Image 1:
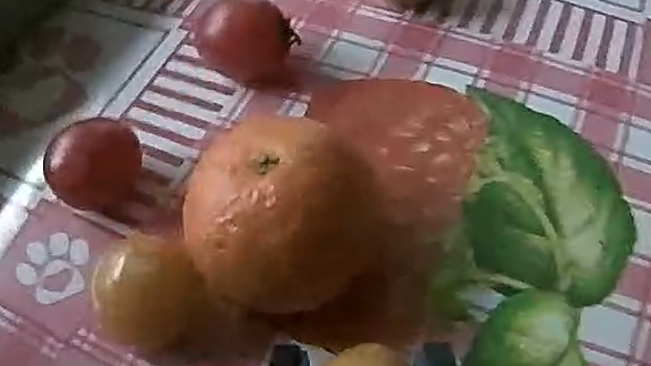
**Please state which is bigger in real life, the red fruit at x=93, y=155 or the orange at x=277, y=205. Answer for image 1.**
the orange

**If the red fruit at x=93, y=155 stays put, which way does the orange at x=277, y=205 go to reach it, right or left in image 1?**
left

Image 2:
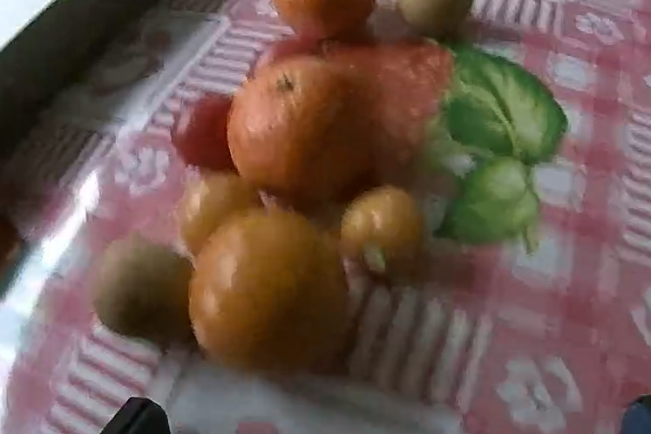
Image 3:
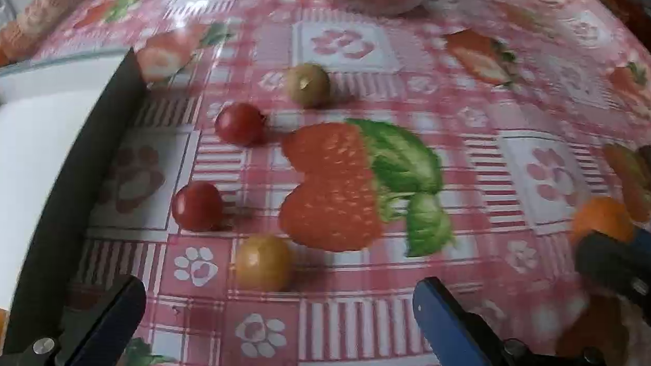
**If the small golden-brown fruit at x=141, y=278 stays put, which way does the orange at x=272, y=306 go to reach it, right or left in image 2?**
left

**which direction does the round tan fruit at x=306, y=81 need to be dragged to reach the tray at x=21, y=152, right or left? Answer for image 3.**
left

